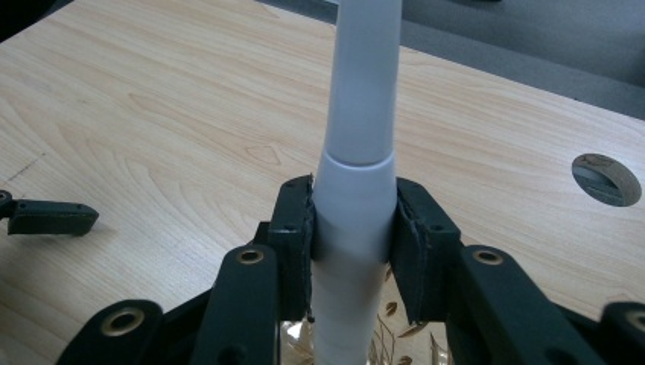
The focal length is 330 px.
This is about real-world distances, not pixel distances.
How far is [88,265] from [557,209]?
1.067 ft

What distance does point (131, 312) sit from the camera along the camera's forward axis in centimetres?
5.8

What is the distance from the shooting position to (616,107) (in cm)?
114.7

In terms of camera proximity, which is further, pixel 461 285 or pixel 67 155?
pixel 67 155

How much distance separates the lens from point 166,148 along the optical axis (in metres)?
0.260

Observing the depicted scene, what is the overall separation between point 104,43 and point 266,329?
38.1 centimetres

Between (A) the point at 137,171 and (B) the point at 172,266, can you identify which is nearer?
(B) the point at 172,266

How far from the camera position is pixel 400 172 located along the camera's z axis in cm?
25.4

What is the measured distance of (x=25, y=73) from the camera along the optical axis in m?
0.300

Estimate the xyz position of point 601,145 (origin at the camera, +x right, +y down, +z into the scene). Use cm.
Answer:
(23.5, -3.1, 27.6)

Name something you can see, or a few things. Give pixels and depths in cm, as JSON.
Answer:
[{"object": "pale wooden table", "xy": [154, 114], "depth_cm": 27.8}, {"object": "white handle", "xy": [358, 189], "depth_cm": 8.2}]

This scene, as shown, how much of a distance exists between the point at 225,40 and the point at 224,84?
66mm

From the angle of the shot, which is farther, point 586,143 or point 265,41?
point 265,41

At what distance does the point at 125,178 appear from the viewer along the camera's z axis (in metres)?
0.245

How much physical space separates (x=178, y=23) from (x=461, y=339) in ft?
1.274

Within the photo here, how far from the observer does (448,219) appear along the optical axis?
0.255 ft

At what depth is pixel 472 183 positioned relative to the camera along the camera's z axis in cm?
25.1

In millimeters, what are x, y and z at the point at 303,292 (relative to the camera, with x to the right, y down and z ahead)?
(-4, 26, 78)
